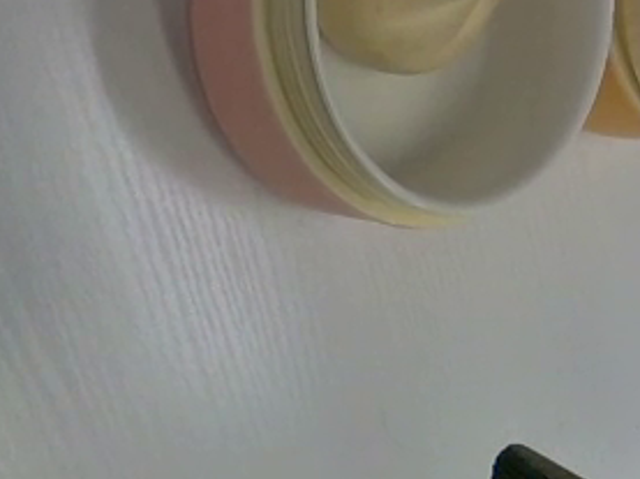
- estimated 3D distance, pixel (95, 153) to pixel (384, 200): 78 mm
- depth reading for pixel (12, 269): 231 mm
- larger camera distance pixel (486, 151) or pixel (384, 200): pixel (486, 151)
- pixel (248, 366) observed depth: 278 mm
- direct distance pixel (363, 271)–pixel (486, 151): 56 mm
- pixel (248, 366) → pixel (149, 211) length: 59 mm
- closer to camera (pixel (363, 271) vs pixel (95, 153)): pixel (95, 153)
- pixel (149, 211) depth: 254 mm
